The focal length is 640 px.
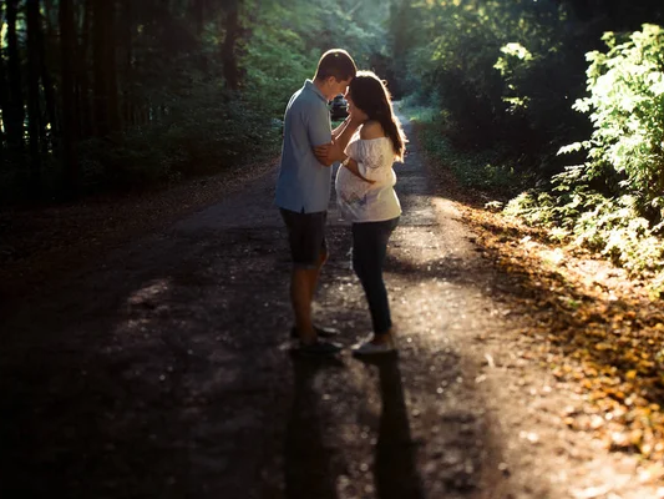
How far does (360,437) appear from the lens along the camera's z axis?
12.5ft

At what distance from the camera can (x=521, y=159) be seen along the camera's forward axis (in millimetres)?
19315

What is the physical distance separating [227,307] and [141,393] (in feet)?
6.30

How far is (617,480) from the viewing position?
3.29 metres

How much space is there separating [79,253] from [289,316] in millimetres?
4316

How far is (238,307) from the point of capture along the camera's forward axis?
622cm

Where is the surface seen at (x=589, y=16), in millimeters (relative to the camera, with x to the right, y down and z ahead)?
(5934, -5347, 14700)

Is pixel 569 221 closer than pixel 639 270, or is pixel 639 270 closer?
pixel 639 270

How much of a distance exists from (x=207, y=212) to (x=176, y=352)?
7126 millimetres

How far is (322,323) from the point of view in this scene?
5769mm

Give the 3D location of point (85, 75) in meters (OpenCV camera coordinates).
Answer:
(-7.89, -5.56, 20.81)

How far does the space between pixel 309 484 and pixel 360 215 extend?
211 cm

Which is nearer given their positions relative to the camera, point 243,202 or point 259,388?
point 259,388

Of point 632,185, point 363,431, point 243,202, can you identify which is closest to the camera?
point 363,431

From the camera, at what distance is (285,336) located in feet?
17.9

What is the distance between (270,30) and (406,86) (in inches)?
1257

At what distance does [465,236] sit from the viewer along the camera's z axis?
9622 mm

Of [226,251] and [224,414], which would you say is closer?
[224,414]

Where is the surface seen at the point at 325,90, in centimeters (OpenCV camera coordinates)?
(-5, -116, 472)

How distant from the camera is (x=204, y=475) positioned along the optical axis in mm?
3414

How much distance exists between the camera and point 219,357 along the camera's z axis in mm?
4985

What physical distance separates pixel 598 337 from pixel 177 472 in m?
3.71

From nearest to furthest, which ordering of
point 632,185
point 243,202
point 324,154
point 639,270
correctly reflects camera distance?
1. point 324,154
2. point 639,270
3. point 632,185
4. point 243,202
